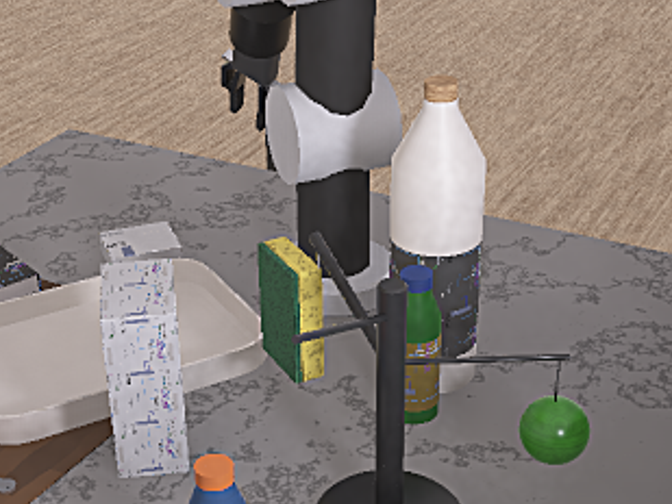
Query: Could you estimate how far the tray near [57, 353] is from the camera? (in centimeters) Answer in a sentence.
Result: The tray near [57, 353] has a depth from the camera of 134 centimeters.
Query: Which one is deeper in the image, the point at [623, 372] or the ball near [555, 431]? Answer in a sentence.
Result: Of the two, the ball near [555, 431] and the point at [623, 372], the farther is the point at [623, 372].
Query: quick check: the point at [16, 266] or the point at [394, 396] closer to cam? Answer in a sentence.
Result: From the camera's viewpoint, the closer of the point at [16, 266] and the point at [394, 396] is the point at [394, 396].
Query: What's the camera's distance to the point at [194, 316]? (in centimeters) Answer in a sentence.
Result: Seen from the camera, the point at [194, 316] lies at a depth of 141 centimeters.
